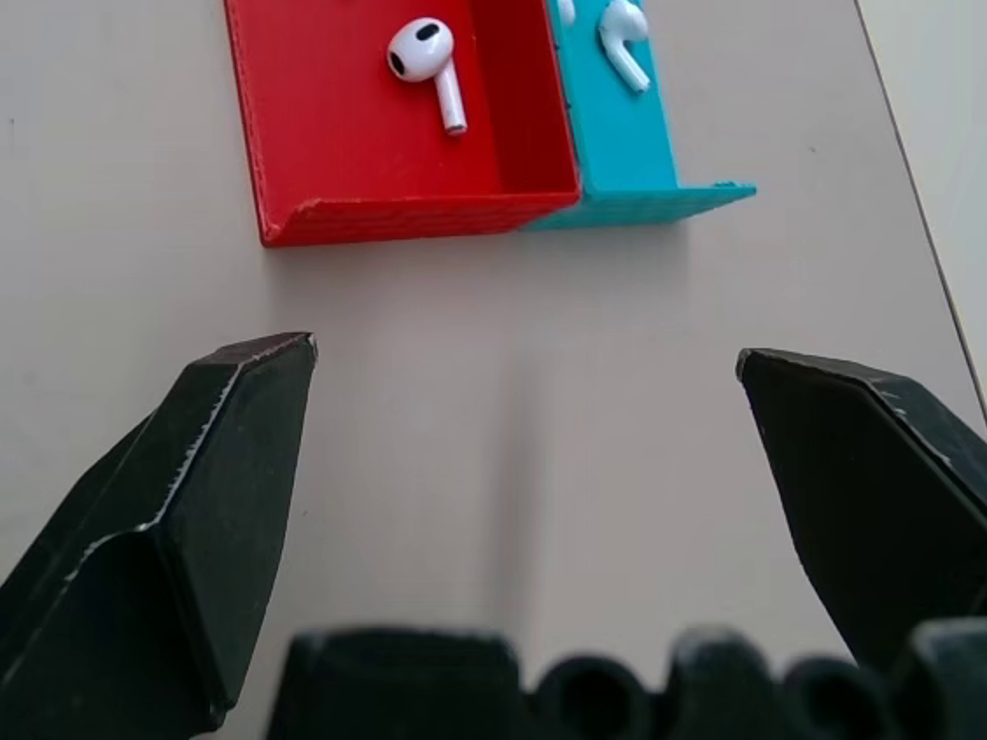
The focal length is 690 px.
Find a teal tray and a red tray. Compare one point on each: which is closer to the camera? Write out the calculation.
Teal tray: at (632, 153), depth ≈ 23.1 cm
Red tray: at (356, 161), depth ≈ 18.1 cm
Depths: 18.1 < 23.1
Closer to the camera: red tray
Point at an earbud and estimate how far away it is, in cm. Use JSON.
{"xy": [623, 23], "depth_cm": 22.7}
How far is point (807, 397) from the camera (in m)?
0.084
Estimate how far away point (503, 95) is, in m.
0.196
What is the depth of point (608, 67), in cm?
23.3
